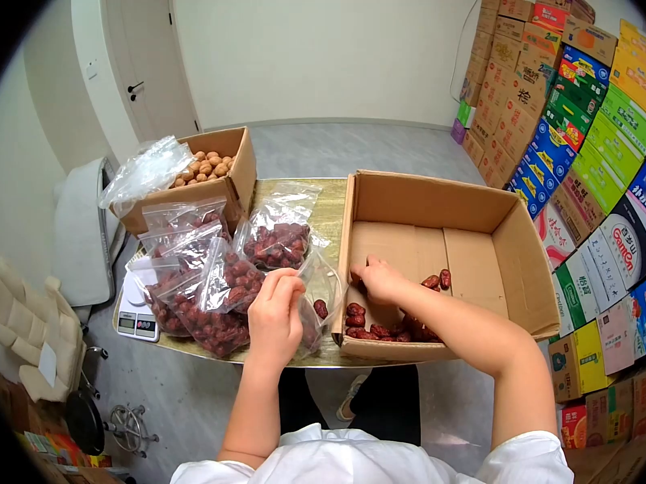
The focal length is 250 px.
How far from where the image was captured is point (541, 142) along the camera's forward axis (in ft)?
3.468

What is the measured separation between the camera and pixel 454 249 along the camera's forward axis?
0.554 m

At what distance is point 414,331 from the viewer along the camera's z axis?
0.424m

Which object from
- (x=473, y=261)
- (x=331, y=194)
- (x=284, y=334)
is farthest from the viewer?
(x=331, y=194)

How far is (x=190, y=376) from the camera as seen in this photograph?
1.084 m

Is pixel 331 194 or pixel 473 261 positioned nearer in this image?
pixel 473 261

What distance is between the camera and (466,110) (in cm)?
194.1

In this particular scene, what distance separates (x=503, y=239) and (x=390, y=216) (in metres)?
0.312

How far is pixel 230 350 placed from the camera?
0.427 meters

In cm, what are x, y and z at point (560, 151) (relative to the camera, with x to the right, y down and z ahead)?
(143.0, -56.7, 90.7)

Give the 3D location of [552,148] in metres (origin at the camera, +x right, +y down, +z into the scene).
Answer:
(1.419, -0.599, 0.962)

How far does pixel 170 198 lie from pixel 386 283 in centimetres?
47.5

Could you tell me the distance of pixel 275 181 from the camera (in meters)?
0.752

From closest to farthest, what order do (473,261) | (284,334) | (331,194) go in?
(284,334), (473,261), (331,194)

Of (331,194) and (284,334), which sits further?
(331,194)

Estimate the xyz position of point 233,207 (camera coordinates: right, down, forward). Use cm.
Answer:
(-20.7, -8.0, 54.4)

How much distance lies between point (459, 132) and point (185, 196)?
2619 mm

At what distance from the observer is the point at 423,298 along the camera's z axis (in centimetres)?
34.0

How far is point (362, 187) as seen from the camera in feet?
1.708

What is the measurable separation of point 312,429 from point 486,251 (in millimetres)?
610

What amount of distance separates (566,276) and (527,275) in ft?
3.432

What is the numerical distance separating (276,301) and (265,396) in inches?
5.43
